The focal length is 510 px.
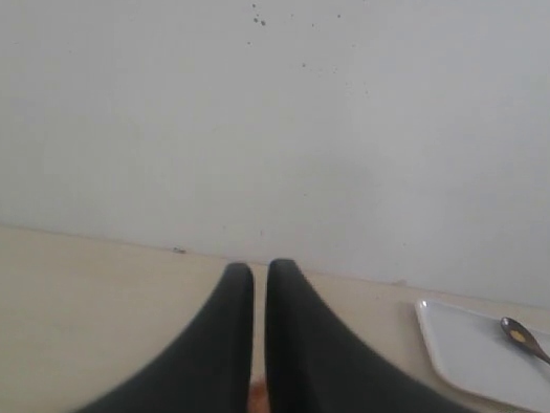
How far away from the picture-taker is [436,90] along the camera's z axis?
0.70 m

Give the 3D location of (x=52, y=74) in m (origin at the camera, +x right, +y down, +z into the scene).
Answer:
(-0.272, -0.161, 0.622)

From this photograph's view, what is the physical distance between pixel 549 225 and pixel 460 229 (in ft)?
0.47

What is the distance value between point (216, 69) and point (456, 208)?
1.347 ft

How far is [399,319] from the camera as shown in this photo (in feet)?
2.37

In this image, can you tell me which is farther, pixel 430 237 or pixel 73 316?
pixel 430 237

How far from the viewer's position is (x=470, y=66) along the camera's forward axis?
2.266 ft

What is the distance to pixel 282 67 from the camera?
0.66 meters

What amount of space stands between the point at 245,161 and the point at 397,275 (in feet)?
1.02

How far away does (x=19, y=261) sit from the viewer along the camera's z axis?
0.61 meters

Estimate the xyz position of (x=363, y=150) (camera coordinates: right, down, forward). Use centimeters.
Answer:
(12.3, -7.9, 72.2)

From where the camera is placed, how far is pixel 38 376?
443 mm

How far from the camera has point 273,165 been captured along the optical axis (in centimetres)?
71.3

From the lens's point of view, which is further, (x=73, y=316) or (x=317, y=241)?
(x=317, y=241)

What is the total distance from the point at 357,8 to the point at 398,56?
8.3 cm

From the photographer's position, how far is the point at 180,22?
61.8 centimetres

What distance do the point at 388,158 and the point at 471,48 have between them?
0.18m

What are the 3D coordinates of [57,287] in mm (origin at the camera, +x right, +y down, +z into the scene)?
(-243, 90, 577)

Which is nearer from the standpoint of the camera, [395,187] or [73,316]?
[73,316]

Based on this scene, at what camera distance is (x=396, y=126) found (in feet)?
2.34

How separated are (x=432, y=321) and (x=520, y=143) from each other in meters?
0.28
